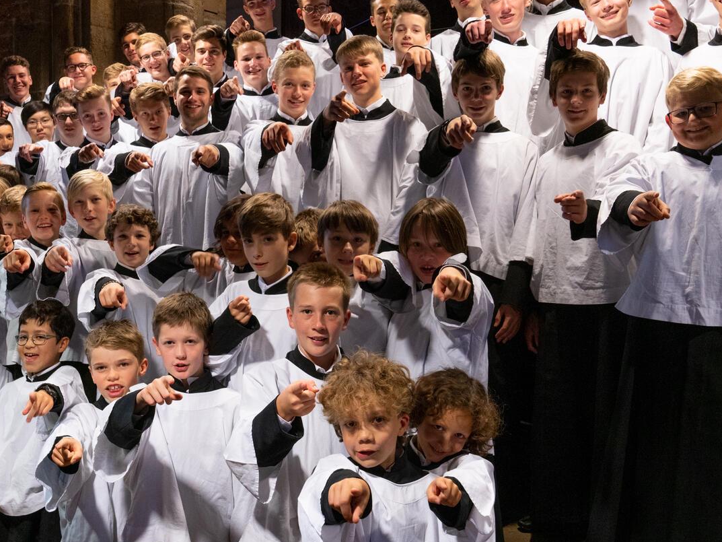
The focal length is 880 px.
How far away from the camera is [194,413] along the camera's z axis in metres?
2.97

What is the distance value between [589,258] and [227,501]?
1.58 m

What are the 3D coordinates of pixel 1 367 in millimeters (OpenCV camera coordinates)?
(-1528, 409, 3643)

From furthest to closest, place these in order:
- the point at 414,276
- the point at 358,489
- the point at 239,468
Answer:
the point at 414,276
the point at 239,468
the point at 358,489

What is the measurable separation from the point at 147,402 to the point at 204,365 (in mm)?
397

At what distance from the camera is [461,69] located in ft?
11.5

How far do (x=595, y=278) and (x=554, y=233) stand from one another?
22cm

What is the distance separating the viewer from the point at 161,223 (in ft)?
15.1

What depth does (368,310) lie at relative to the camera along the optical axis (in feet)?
10.4

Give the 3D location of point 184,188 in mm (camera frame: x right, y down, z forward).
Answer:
(-922, -432, 4543)

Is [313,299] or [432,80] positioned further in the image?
[432,80]

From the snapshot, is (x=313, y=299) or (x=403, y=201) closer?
(x=313, y=299)

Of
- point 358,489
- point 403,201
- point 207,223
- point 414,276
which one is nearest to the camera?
point 358,489

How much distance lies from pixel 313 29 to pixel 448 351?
3.50m

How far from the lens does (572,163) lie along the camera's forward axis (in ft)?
11.0

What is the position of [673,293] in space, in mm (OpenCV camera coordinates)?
(1044, 77, 3014)

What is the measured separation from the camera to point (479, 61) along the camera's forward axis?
3.46m

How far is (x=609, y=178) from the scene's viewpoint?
3107 millimetres

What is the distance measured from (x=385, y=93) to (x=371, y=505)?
2688 millimetres

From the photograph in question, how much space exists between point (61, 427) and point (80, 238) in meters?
1.36

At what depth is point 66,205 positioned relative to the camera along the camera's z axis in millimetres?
4404

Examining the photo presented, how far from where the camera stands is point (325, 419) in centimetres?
257

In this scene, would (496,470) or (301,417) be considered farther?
(496,470)
